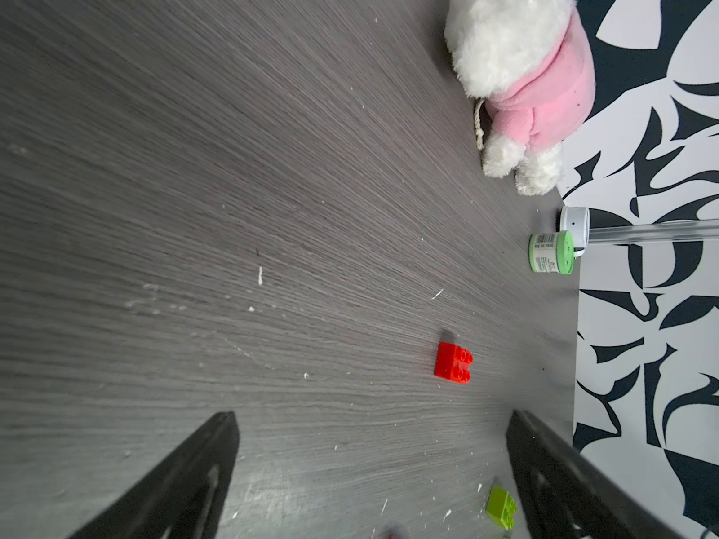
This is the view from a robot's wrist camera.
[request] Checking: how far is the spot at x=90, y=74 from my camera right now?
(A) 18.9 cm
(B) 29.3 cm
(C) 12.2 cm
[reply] (C)
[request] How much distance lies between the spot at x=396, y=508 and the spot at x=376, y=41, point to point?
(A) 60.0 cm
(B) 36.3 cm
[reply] (B)
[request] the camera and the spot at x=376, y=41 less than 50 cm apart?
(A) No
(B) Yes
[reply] (B)
